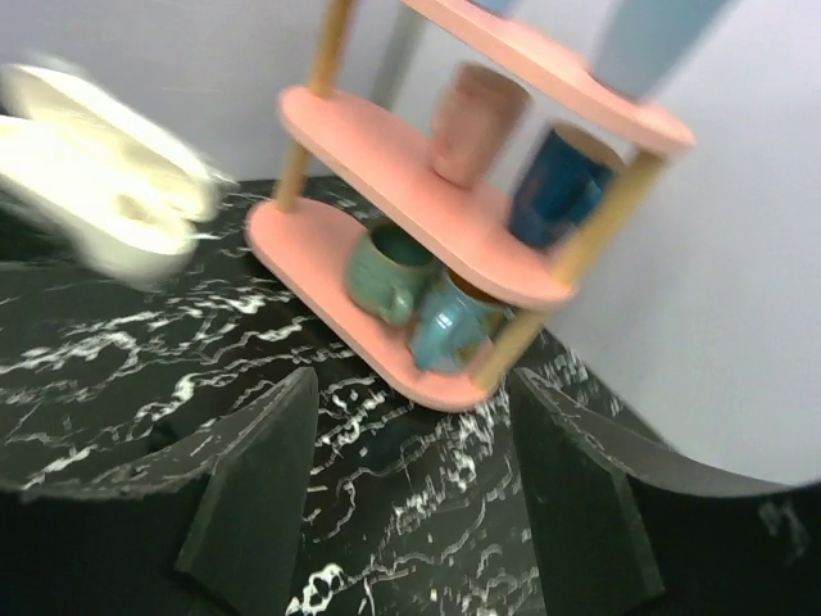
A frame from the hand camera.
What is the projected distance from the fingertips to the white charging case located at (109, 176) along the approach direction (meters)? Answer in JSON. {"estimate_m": 0.05}
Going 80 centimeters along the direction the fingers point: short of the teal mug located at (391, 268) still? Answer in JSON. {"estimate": false}
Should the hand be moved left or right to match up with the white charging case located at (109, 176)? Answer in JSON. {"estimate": "left"}
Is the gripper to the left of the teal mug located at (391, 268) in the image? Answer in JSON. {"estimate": false}
